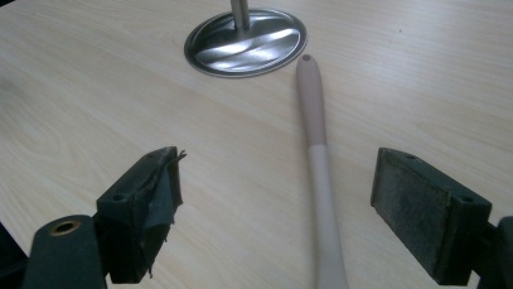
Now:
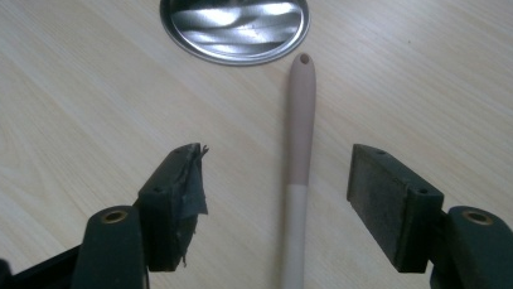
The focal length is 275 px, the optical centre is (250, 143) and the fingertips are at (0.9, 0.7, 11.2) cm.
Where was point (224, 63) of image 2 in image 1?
[240, 76]
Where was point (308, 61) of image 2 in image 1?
[309, 58]
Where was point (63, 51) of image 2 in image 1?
[113, 92]
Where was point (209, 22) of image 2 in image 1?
[224, 52]
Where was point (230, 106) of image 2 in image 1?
[248, 105]
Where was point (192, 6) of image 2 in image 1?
[209, 45]
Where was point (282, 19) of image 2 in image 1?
[285, 39]
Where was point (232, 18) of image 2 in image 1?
[243, 47]
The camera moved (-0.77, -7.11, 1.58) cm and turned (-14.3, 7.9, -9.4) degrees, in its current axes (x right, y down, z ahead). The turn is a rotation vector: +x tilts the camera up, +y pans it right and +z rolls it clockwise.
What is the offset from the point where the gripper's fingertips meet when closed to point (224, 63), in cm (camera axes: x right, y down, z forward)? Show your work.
Match in image 1: (240, 76)
Lens distortion: small
Without the rotation = (240, 76) rotated by (14.3, -7.9, 9.4) degrees = (217, -9)
Parallax in y = -9 - 63 = -72 px
Pixels from centre = -9 - 143 = -152 px
Depth = (focal length * move down - pixels from centre * move ahead) / parallax = (275 * (-7.11) - (-152) * 1.58) / (-72) = (-1955.25 - (-240.16)) / (-72) = -1715.09 / (-72) = 23.8 cm
Right of the camera = (x - centre x) * depth / focal length = (224 - 250) * 23.8 / 275 = -2.3 cm
Down from the camera = (y - centre y) * depth / focal length = (63 - 143) * 23.8 / 275 = -6.9 cm
Offset = (right, down, depth) - fingertips = (-2.3, -6.9, 23.8) - (0.9, 0.7, 11.2) = (-3.2, -7.6, 12.6) cm
Would the fingertips close on that exact spot? no
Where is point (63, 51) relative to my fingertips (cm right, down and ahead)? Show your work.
Match in image 1: (113, 92)
Lens distortion: small
Without the rotation = (113, 92) rotated by (14.3, -7.9, 9.4) degrees = (63, -23)
Parallax in y = -23 - 51 = -74 px
Pixels from centre = -23 - 143 = -166 px
Depth = (focal length * move down - pixels from centre * move ahead) / parallax = (275 * (-7.11) - (-166) * 1.58) / (-74) = (-1955.25 - (-262.28)) / (-74) = -1692.97 / (-74) = 22.9 cm
Right of the camera: about -15.7 cm
Down from the camera: about -7.8 cm
Offset = (right, down, depth) - fingertips = (-15.7, -7.8, 22.9) - (0.9, 0.7, 11.2) = (-16.6, -8.5, 11.7) cm
Would the fingertips close on that exact spot? no
